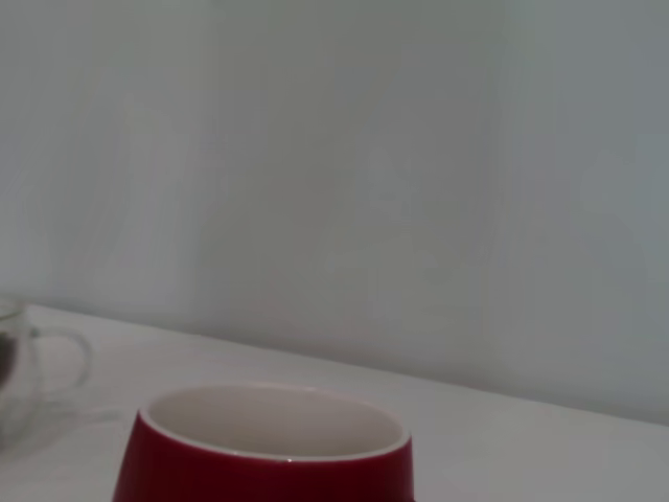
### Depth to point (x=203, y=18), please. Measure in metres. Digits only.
0.510

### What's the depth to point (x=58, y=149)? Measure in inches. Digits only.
22.9

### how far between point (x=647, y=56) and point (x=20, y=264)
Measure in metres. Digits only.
0.571

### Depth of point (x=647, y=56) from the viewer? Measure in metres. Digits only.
0.420

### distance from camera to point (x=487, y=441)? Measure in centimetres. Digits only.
40.8

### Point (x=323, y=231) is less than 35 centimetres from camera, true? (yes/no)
no

